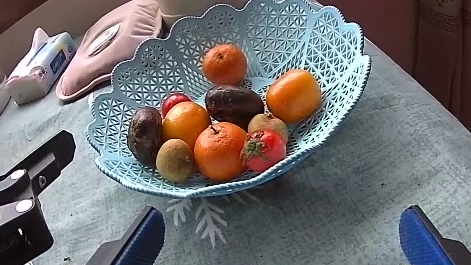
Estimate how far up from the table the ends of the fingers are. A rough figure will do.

About 2 in

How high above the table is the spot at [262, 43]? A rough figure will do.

About 1 in

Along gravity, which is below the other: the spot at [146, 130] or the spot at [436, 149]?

The spot at [436, 149]

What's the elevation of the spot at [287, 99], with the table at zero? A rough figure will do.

About 1 in

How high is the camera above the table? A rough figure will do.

About 6 in

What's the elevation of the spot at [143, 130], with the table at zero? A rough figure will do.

About 2 in

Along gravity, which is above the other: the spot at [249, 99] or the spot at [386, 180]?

The spot at [249, 99]

